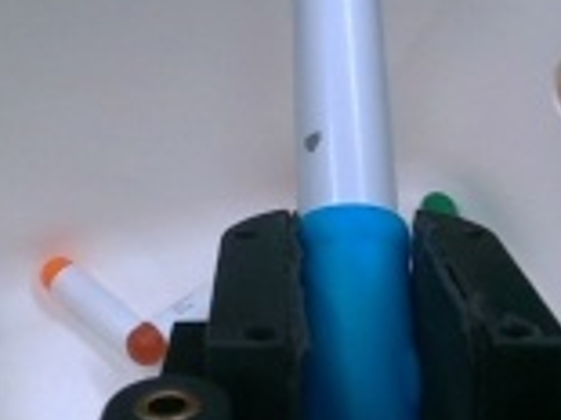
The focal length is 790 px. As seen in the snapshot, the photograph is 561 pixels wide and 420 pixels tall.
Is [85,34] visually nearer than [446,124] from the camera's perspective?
Yes

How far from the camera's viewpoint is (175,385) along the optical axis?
71 mm

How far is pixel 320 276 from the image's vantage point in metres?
0.096

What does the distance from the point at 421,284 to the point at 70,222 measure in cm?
23.0

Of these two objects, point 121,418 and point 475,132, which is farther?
point 475,132

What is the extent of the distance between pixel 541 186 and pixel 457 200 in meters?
0.049

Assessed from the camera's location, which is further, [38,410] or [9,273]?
[9,273]

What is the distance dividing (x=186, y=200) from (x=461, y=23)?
0.128 metres

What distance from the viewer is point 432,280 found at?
87mm

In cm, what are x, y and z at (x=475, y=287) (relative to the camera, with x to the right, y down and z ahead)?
(2.0, 0.8, 8.1)

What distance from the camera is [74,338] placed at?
299 mm

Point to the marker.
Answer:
(342, 150)

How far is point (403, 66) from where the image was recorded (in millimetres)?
313

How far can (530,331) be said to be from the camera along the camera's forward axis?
74 mm

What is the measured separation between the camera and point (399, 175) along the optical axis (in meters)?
0.352

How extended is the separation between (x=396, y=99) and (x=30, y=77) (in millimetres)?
147

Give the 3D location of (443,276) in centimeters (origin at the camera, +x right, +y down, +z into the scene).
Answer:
(1.8, 0.7, 8.5)

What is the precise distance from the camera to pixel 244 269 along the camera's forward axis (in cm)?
8.7
